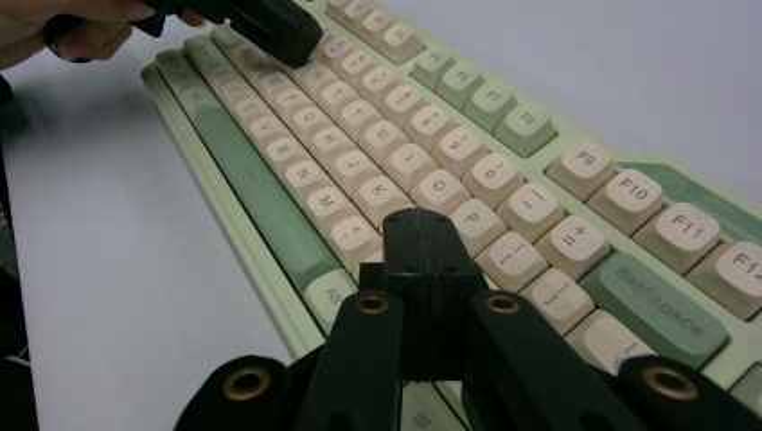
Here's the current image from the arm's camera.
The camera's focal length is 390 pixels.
The gripper's maximum opening is 3 cm. Is the green space bar too wide to go between the fingers?
Answer:
Nope.
As seen in the frame, should the keyboard at (374, 131) be carried up or down to reach the green space bar?
Answer:
Down.
